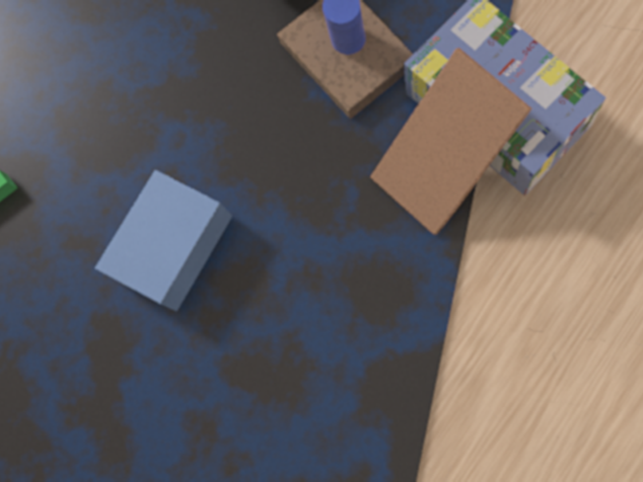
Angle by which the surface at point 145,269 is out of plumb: 90 deg
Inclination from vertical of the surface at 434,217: 51 deg
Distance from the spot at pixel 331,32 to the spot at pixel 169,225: 14 cm
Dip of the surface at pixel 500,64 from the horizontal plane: 0 deg
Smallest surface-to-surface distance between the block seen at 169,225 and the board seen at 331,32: 9 cm
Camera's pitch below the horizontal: 74 deg
